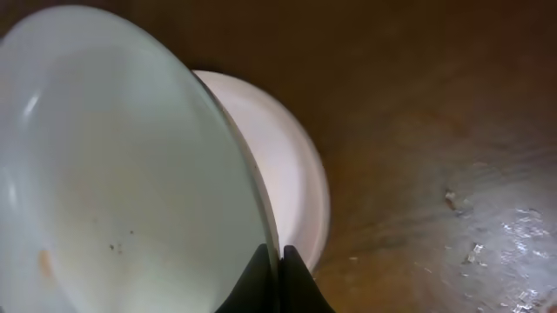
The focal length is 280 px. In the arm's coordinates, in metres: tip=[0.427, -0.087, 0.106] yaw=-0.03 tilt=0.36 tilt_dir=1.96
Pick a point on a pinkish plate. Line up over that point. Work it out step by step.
Pinkish plate: pixel (296, 191)
Where the gripper would land: (299, 187)
Offset right in the picture ~ -0.002 m
Offset up in the picture ~ -0.004 m
Picture right, in the arm's axes = (cos(yaw), sin(yaw)) = (cos(-0.03), sin(-0.03)) = (1.000, -0.030)
Picture up, in the arm's axes = (-sin(yaw), cos(yaw)) = (0.030, 1.000)
Move = offset right * picture right + offset up * picture up = -0.002 * (1.000, -0.030) + (-0.004) * (0.030, 1.000) = (-0.002, -0.004) m
Target = tip + move = (0.427, -0.087) + (-0.002, -0.004) = (0.425, -0.091) m
Length of the move = sqrt((-0.002)**2 + (-0.004)**2) = 0.004 m
Lined up before the move (within 0.02 m)? 0.004 < 0.02, so yes
